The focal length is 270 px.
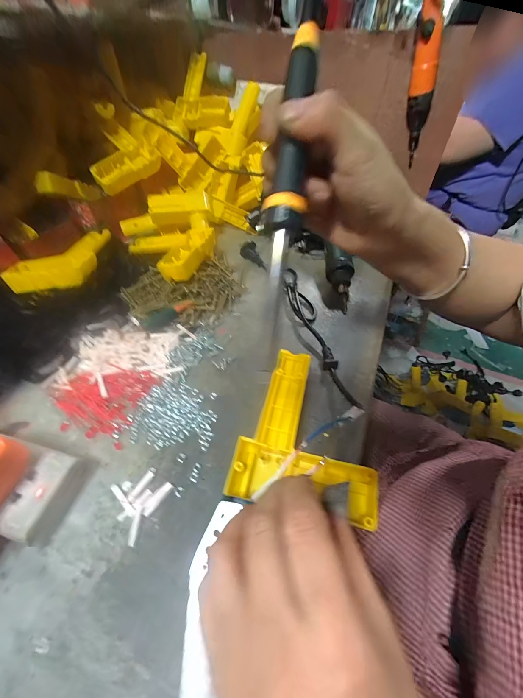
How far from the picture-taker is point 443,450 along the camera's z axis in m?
0.382

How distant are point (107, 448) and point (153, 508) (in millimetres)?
78

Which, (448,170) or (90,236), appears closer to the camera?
(90,236)

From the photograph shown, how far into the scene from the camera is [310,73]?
170 mm

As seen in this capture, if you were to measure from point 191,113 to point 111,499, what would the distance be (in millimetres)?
727

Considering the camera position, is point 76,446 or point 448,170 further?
point 448,170

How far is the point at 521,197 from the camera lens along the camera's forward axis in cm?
91.7

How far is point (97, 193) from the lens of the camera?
507mm

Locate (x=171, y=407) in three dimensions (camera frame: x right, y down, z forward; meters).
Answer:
(-0.096, 0.062, 0.288)

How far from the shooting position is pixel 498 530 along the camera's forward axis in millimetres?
189

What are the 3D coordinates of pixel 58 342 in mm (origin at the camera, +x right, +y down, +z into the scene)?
(-263, -8, 350)

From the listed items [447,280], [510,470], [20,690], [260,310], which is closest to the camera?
[20,690]

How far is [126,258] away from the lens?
0.442m

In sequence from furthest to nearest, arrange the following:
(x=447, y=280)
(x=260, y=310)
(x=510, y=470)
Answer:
(x=260, y=310) > (x=447, y=280) > (x=510, y=470)

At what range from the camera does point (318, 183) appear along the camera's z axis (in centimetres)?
17.1

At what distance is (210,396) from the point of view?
11.76 inches

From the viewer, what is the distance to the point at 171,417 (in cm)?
28.1

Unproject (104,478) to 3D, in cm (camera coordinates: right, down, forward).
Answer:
(-14.3, 11.7, 24.5)

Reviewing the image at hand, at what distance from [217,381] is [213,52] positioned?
721 millimetres

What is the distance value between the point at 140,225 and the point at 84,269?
0.603 feet

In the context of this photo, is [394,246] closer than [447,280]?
Yes

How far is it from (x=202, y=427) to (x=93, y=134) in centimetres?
59.6

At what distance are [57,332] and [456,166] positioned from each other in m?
1.163
